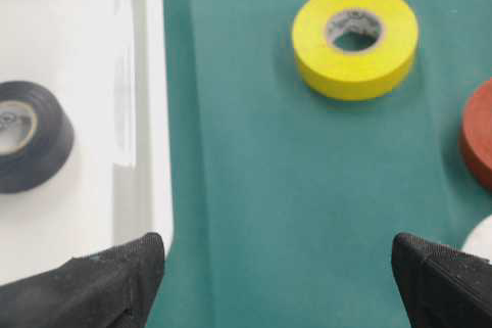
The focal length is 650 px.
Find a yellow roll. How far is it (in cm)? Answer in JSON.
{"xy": [360, 8], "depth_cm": 39.6}
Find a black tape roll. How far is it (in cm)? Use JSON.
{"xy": [13, 131], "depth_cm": 39.3}
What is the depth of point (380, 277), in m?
0.34
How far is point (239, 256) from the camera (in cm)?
35.0
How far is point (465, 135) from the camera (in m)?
0.35
